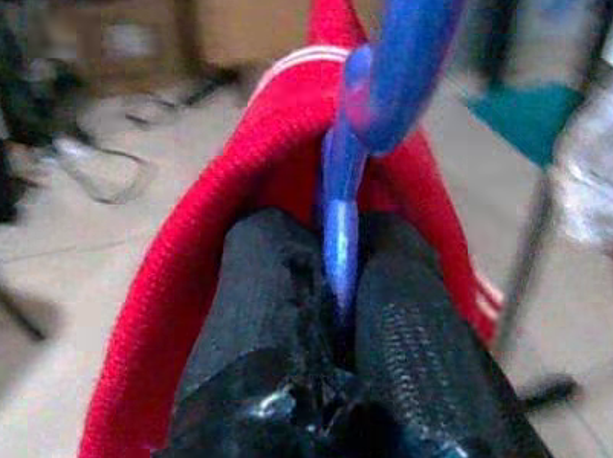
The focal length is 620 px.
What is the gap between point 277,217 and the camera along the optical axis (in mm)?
81

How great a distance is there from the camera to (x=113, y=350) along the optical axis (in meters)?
0.099

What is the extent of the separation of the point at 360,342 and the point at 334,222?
16mm

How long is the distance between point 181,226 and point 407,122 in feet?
0.142

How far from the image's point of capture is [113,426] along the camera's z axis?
0.326 feet

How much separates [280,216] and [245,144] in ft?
0.042

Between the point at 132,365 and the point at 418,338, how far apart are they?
0.170 feet

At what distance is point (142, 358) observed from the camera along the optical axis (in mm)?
96

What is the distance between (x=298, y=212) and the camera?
9.6cm

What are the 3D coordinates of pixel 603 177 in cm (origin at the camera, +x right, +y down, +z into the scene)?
(26.6, -4.7, 56.6)

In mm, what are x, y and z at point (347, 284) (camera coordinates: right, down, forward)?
(5, 6, 73)

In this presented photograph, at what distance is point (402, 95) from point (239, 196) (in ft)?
0.124

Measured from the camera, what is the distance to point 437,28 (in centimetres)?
5.4

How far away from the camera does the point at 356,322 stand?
0.226 feet

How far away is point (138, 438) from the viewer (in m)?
0.101

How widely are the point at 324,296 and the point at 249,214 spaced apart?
0.020 meters

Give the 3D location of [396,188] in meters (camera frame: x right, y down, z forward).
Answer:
(0.014, -0.006, 0.095)

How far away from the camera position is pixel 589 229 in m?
0.516
